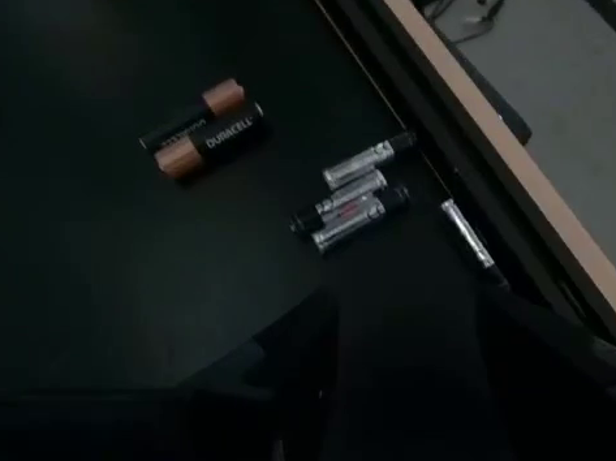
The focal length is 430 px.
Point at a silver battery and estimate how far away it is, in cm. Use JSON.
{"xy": [449, 209], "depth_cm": 17.5}
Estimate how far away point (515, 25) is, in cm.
123.3
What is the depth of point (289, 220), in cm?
18.2
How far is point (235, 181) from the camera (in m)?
0.189
